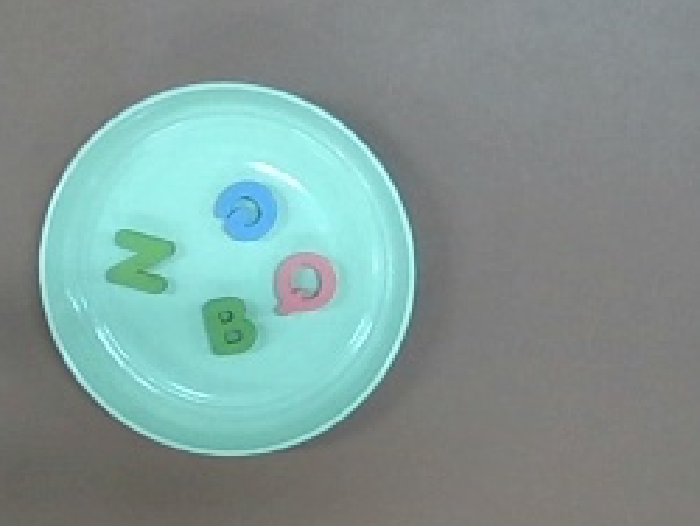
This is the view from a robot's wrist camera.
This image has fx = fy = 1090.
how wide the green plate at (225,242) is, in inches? Best guess: 7.7 in.
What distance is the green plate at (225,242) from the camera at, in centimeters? That's 59.1 cm.
